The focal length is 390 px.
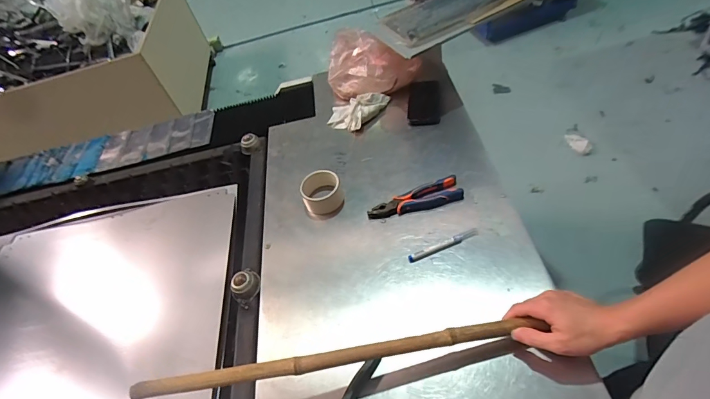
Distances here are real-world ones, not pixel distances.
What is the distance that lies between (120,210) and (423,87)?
80.0 cm

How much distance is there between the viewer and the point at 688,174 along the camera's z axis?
159.1cm

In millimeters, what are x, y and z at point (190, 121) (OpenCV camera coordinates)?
(-459, -218, 1091)

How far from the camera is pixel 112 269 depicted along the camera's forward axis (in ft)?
2.78

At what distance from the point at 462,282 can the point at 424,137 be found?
1.220 ft

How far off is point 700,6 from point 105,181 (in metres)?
2.83

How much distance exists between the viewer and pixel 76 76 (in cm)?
172.3

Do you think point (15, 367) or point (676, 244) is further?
point (676, 244)

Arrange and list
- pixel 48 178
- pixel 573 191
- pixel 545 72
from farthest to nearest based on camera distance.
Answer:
pixel 545 72 → pixel 573 191 → pixel 48 178

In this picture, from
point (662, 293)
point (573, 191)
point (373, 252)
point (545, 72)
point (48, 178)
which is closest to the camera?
point (662, 293)

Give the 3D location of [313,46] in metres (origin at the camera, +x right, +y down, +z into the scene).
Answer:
(-0.284, -1.049, 2.673)

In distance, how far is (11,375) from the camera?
0.77 m

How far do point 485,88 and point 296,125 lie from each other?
1.47 m

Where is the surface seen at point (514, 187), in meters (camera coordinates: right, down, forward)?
(0.699, -0.052, 1.710)

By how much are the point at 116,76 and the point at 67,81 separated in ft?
0.65

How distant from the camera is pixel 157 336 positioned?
0.75 metres

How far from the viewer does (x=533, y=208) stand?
64.12 inches

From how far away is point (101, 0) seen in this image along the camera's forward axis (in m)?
1.81

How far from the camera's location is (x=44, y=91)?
5.664 feet

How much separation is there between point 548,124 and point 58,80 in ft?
7.40

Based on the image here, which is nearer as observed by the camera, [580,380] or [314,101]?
[580,380]

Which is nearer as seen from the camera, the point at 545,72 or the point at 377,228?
the point at 377,228

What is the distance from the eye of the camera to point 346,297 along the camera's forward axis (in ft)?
2.34
